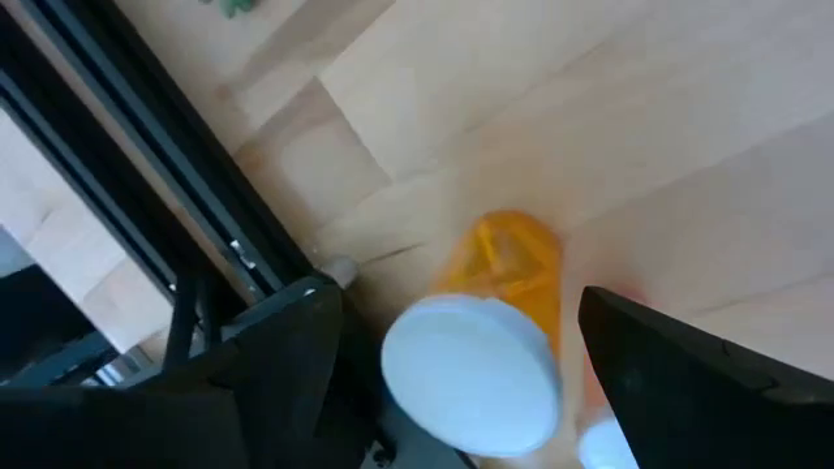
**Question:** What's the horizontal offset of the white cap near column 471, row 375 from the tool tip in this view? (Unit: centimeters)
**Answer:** right: 0.2 centimeters

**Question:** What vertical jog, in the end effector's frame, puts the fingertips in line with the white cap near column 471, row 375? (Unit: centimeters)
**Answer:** down: 0.9 centimeters

